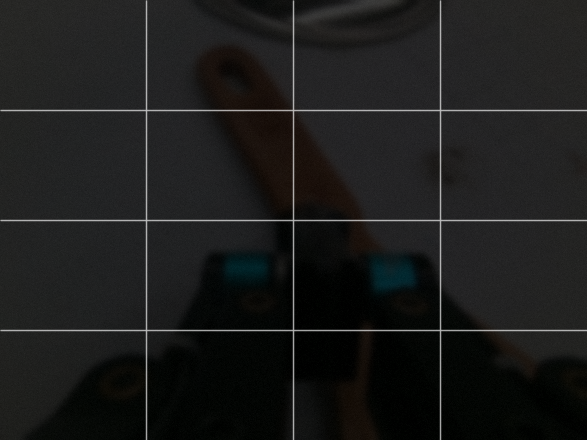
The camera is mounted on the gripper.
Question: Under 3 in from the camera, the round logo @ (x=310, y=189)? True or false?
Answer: False.

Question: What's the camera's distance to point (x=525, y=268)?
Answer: Approx. 5.3 in.

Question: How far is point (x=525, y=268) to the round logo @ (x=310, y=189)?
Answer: Approx. 3.0 in.

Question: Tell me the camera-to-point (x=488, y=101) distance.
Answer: Approx. 6.9 in.

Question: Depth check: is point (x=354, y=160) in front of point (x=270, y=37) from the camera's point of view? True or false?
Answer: True.

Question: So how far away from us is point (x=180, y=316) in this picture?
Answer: Approx. 4.4 in.

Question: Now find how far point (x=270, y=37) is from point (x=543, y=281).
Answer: Approx. 5.7 in.

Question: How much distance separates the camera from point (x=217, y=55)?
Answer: Approx. 6.3 in.

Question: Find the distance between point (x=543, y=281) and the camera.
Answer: Approx. 5.2 in.

